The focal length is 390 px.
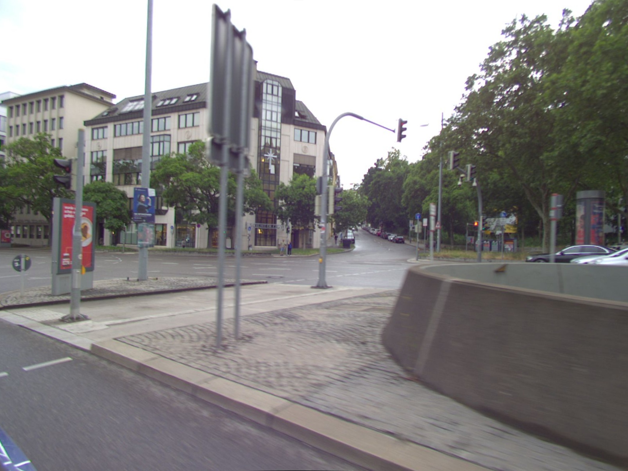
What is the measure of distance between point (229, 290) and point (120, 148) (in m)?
52.4

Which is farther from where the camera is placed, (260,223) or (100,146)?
(100,146)

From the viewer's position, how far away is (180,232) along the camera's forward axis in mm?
58397

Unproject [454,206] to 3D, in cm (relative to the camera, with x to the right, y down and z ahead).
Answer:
(2006, -405, 5682)

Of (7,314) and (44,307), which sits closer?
(7,314)

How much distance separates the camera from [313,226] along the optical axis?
2255 inches

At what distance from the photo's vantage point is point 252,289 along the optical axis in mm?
12147

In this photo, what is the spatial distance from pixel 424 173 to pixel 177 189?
110ft

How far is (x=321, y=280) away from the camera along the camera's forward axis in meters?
15.6

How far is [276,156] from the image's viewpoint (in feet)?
175

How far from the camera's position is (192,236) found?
172ft

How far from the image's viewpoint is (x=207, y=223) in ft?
131

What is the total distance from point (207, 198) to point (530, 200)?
33.0 m

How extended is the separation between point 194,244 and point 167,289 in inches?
1584

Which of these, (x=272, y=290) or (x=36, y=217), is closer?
(x=272, y=290)

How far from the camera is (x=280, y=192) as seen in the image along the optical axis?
4770cm

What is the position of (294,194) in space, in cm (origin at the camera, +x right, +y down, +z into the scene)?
(-234, -460, 4555)

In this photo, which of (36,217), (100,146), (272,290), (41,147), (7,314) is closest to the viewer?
(7,314)

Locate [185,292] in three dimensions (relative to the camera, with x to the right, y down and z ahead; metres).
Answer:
(-3.81, 1.62, 11.43)

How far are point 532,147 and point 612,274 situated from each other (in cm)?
2206

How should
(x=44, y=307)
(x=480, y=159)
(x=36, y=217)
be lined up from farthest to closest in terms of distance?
(x=36, y=217) > (x=480, y=159) > (x=44, y=307)

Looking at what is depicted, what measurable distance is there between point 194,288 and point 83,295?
10.5 feet

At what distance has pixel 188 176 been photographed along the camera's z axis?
36809 mm
